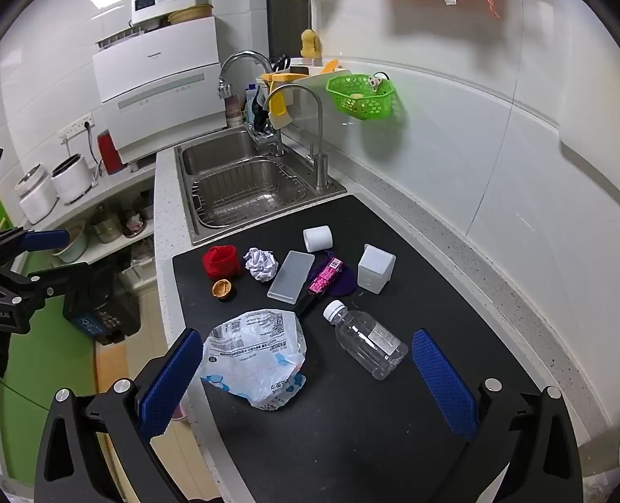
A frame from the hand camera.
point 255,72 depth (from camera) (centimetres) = 103
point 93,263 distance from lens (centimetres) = 111
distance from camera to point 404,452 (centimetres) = 23
